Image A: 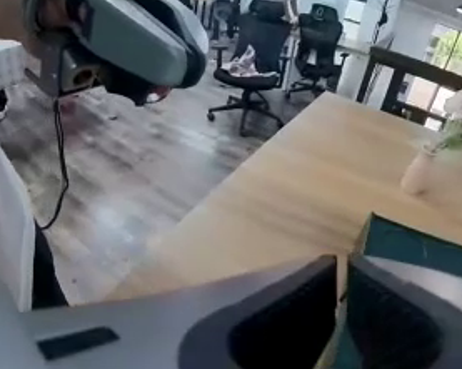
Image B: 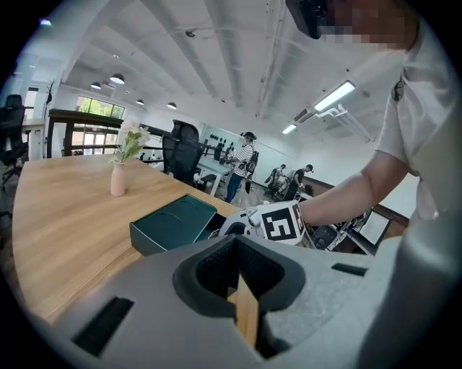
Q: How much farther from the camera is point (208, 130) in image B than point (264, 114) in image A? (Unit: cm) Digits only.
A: 312.4
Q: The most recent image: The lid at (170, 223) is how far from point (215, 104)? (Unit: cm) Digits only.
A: 622.0
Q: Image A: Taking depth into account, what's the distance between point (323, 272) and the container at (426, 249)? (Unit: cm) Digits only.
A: 37.6
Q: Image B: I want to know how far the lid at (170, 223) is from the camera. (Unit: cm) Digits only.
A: 24.5
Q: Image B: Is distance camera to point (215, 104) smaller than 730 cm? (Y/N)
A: Y
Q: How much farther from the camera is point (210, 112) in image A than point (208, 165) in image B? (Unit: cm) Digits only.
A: 77.9
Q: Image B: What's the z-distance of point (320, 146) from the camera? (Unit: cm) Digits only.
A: 349.1
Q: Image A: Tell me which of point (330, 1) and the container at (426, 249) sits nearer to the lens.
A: container at (426, 249)
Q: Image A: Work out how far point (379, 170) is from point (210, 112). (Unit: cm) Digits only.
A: 185.7
